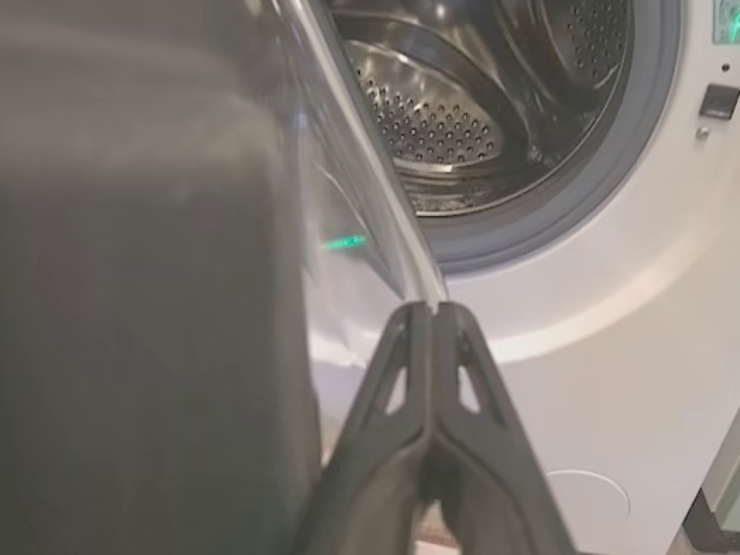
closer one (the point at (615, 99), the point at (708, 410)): the point at (615, 99)
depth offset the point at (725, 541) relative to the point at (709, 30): 28.2 centimeters
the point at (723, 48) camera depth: 40.0 centimeters
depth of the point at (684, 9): 39.3 centimeters
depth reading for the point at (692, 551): 70.6 centimeters
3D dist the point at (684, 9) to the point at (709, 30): 2.1 centimeters
